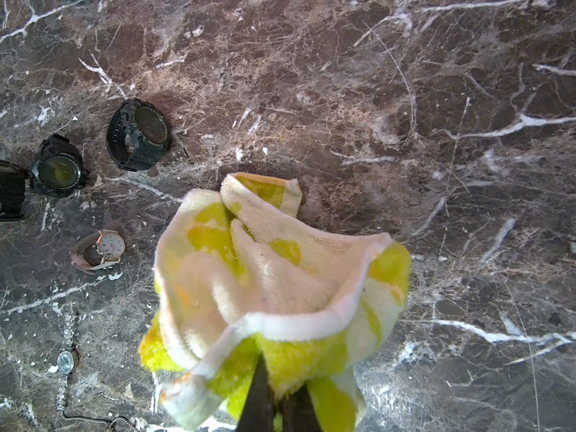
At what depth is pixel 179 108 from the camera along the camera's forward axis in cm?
29.4

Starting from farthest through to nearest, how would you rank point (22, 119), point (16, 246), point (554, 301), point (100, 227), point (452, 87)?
point (22, 119) > point (16, 246) > point (100, 227) > point (452, 87) > point (554, 301)

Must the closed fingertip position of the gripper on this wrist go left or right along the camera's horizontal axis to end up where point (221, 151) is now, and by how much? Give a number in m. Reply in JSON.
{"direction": "left", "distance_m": 0.072}

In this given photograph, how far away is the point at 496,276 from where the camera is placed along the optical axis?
21.2 centimetres

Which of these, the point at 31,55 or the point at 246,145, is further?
the point at 31,55

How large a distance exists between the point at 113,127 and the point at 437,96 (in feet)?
1.182

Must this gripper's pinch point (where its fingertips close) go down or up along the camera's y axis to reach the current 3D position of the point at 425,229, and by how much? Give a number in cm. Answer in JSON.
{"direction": "up", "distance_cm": 4.1}

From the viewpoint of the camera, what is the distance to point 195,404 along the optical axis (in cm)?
7.8

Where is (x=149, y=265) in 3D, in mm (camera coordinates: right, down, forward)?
(-165, 54, 276)

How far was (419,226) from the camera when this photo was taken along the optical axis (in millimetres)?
227

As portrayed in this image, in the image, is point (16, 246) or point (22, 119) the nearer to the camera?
point (16, 246)

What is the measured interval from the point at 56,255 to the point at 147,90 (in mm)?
237

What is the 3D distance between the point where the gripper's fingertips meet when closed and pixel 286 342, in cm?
2.1

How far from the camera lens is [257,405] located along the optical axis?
0.065 m

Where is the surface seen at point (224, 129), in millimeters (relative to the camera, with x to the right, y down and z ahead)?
(-74, -93, 278)

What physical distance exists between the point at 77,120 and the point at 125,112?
150mm

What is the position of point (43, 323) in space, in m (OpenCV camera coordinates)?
(-0.323, 0.132, 0.297)

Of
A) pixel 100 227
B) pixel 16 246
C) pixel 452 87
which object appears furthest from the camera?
pixel 16 246

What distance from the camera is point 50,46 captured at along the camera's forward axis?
0.352m

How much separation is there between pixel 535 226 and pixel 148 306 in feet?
1.255

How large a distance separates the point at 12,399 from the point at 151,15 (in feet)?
1.672

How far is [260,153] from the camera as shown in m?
0.266

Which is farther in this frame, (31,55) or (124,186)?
(31,55)

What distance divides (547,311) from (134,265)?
400mm

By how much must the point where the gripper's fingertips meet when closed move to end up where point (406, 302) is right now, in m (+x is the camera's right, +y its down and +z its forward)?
(0.110, 0.020, 0.128)

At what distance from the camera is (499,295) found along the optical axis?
21.0 cm

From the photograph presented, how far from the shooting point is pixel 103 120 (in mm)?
315
